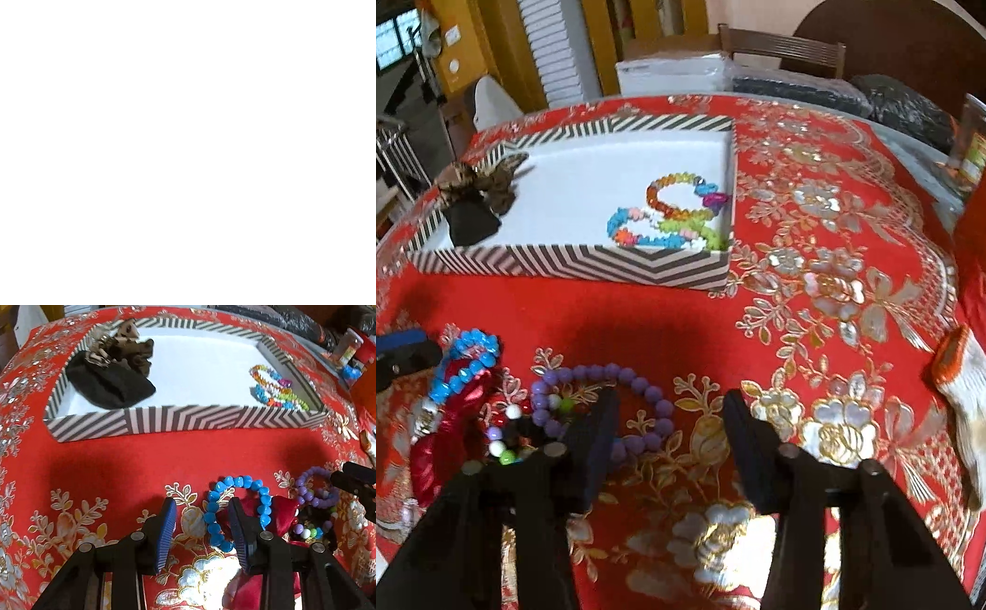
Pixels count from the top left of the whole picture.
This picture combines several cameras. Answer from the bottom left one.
Between the spot at x=136, y=559 and the red tablecloth near x=151, y=462, what's closest to the camera?
Answer: The nearer one is the spot at x=136, y=559.
What distance separates the spot at x=73, y=362 from the camera?
Answer: It's roughly 5.8 inches from the lens.
The spot at x=222, y=440: how much farther than the spot at x=117, y=525?
Answer: The spot at x=222, y=440 is farther by 2.0 inches.
Relative to the camera, is the spot at x=353, y=433 farther off than the spot at x=225, y=593?
Answer: Yes.
How far do you reckon the red tablecloth near x=151, y=462 is from the spot at x=353, y=433?
Answer: It's about 14.8 inches.
